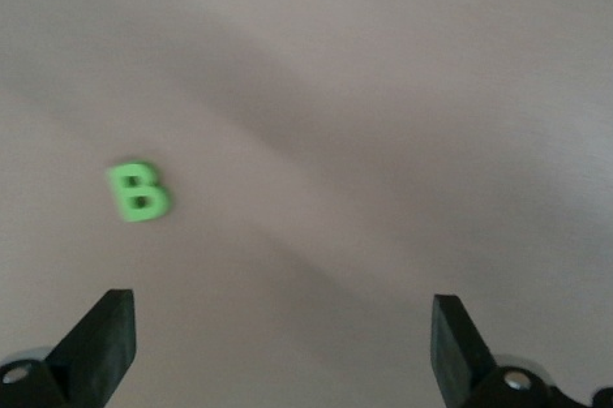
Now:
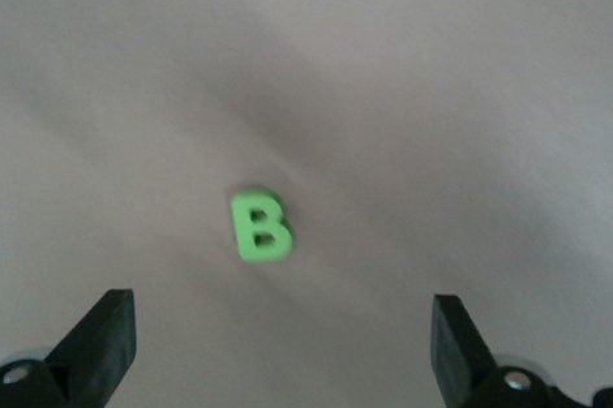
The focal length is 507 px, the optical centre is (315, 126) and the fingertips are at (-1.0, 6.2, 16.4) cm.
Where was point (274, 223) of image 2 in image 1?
[147, 186]
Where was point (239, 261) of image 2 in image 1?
[120, 221]
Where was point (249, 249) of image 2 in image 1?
[130, 212]
